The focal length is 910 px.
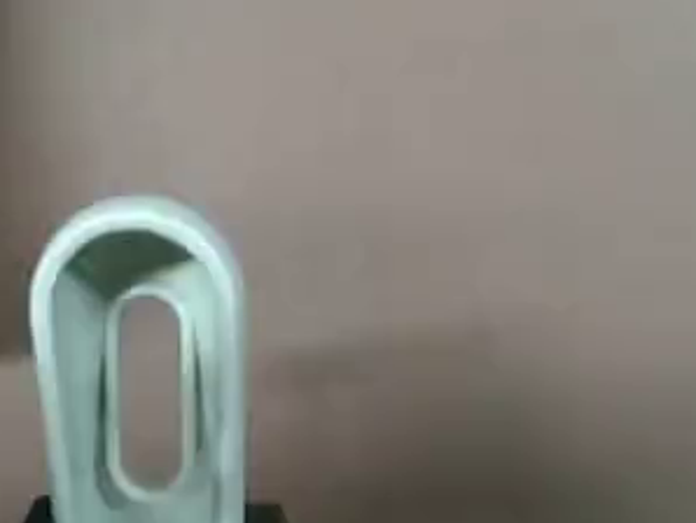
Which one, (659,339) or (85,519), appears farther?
(659,339)

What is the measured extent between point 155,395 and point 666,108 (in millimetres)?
173

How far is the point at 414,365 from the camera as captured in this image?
275mm

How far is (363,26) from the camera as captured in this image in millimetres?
273

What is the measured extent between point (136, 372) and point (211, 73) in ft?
0.302

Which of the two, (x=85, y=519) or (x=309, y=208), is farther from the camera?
(x=309, y=208)

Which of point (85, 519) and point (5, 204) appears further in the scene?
point (5, 204)

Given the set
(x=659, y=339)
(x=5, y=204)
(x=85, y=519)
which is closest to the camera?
(x=85, y=519)

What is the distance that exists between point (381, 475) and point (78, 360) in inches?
5.95

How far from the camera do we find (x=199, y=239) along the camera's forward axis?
0.450 ft

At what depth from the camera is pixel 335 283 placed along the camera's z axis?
272 millimetres

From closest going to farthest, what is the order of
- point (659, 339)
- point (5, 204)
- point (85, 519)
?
point (85, 519), point (5, 204), point (659, 339)

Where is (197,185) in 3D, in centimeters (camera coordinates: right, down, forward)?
(-4.5, -2.3, 26.8)

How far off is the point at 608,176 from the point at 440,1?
7.2 centimetres

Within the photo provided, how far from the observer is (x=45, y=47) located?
0.862 ft

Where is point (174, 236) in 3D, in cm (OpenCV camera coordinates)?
(-2.7, -0.4, 13.8)

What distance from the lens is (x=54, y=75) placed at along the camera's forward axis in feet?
0.863

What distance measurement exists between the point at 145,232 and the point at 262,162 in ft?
0.439

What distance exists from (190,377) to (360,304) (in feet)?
0.392

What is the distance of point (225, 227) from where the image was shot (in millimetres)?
269

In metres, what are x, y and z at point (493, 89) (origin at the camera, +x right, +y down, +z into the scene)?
(0.042, -0.051, 0.278)

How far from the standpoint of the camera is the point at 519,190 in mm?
278

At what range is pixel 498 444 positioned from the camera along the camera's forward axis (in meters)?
0.278
